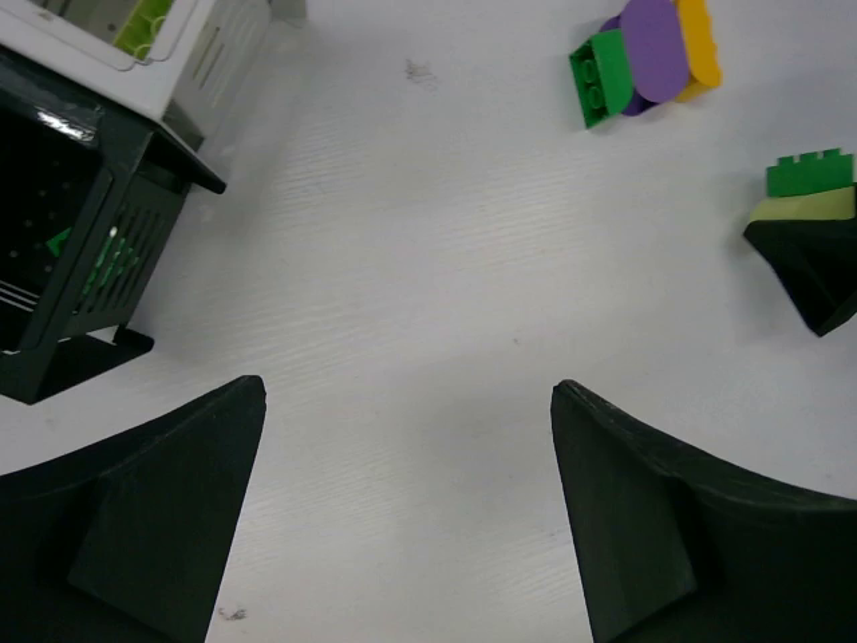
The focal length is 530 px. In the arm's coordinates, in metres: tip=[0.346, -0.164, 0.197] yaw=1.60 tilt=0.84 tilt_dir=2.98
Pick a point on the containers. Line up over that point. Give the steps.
Containers: at (81, 228)
Going straight down, the gripper lands at: (357, 339)
Error right in the image ≈ -0.104 m
Error up in the image ≈ 0.049 m
Image right, in the arm's axes = (cos(yaw), sin(yaw)) = (cos(1.60), sin(1.60)) = (-0.029, 1.000)
Image up, in the arm's axes = (-sin(yaw), cos(yaw)) = (-1.000, -0.029)
Move = error right × image right + error up × image up = -0.104 × (-0.029, 1.000) + 0.049 × (-1.000, -0.029) = (-0.046, -0.105) m
Goal = tip + move = (0.346, -0.164) + (-0.046, -0.105) = (0.300, -0.269) m
Length of the move = √((-0.046)² + (-0.105)²) = 0.115 m
Lined up already (within 0.02 m)? 0.115 ≥ 0.02, so no
